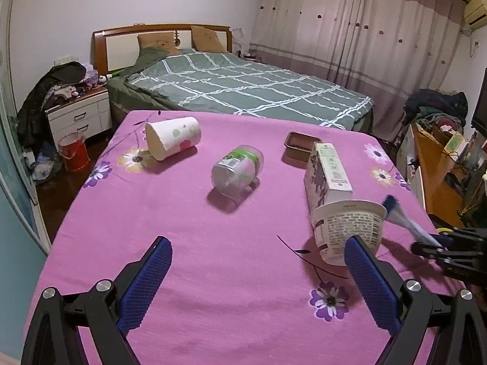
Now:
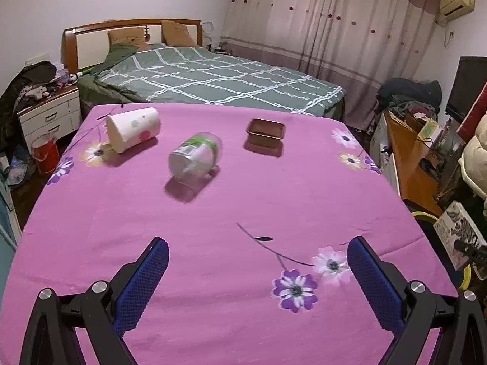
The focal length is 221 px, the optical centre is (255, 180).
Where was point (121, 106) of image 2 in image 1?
[158, 112]
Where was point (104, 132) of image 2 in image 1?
[142, 138]
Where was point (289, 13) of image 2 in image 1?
[317, 21]
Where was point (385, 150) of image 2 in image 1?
[412, 163]
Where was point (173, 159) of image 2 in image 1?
[217, 171]
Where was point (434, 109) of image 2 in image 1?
[460, 122]
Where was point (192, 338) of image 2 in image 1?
[233, 343]
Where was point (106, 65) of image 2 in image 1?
[136, 68]
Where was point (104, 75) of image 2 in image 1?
[135, 78]
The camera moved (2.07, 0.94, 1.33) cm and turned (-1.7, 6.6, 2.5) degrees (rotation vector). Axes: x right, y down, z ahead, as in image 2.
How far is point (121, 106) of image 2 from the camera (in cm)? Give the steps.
Match in image 1: (158, 112)
Lens distortion: too large to triangulate
Depth ≈ 41.0 cm
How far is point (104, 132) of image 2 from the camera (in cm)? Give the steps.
Match in image 1: (142, 138)
Lens distortion: too large to triangulate
Depth ≈ 34.7 cm
